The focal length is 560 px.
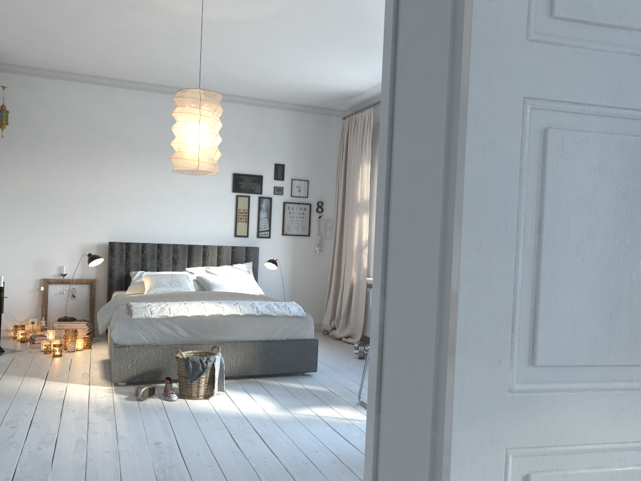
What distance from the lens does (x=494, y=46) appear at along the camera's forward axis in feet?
3.62

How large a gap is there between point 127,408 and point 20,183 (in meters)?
3.31

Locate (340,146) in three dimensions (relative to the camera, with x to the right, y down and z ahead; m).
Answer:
(0.24, -1.27, 6.82)

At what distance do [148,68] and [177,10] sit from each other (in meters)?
1.65

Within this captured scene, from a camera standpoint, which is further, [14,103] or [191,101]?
[14,103]

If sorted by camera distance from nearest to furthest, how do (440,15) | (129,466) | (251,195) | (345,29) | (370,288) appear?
(440,15), (129,466), (345,29), (370,288), (251,195)

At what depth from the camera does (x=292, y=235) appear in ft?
22.8

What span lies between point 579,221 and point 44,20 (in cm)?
462

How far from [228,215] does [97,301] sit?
1762 millimetres

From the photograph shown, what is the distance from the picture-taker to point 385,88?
4.65 feet

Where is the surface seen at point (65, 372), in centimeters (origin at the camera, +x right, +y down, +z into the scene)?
(-208, 100, 452)

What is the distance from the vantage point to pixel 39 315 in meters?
5.92

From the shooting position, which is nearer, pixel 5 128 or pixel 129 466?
pixel 129 466

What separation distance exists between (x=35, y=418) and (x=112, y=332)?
0.92 meters

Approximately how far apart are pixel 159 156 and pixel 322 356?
2914mm

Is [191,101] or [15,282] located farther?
[15,282]

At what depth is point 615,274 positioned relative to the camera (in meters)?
1.18

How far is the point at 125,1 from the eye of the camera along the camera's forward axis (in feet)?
13.1

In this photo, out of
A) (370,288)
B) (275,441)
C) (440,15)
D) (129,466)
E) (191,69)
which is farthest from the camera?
(370,288)

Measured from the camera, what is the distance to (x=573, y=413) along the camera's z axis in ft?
3.85

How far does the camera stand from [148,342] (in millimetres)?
4242

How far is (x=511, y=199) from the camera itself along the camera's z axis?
112cm

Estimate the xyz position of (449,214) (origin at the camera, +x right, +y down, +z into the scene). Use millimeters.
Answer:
(272, -76, 1167)
